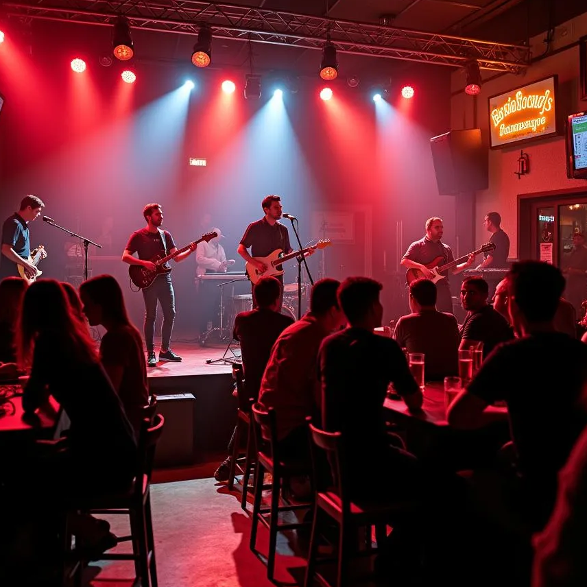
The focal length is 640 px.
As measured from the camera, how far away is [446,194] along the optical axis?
961cm

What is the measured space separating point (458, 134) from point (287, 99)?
3572mm

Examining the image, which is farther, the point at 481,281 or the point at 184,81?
the point at 184,81

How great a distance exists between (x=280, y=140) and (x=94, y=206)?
3.41 metres

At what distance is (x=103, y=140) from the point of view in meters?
10.7

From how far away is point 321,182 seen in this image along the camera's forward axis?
11.7m

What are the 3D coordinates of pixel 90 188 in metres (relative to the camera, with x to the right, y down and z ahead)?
(-3.35, -1.73, 10.72)

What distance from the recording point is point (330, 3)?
27.3ft

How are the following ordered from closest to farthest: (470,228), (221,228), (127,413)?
(127,413) → (470,228) → (221,228)

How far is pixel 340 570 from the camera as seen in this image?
8.46 ft

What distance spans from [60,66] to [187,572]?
904cm

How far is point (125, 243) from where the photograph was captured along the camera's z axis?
10944 millimetres

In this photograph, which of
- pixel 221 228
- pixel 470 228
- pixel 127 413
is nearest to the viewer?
pixel 127 413

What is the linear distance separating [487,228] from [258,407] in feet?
20.5

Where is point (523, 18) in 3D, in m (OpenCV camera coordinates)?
(2.96, -3.55, 8.19)

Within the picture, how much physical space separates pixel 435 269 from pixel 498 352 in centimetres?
527

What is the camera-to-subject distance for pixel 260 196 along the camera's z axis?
11.6 metres

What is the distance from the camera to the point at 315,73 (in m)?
11.2

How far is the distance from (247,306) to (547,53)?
16.8ft

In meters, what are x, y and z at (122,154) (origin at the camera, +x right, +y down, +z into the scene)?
(-2.87, -2.34, 10.90)

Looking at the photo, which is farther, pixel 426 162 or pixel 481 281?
pixel 426 162

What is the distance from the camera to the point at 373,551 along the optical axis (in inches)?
112

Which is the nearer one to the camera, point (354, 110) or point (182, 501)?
point (182, 501)
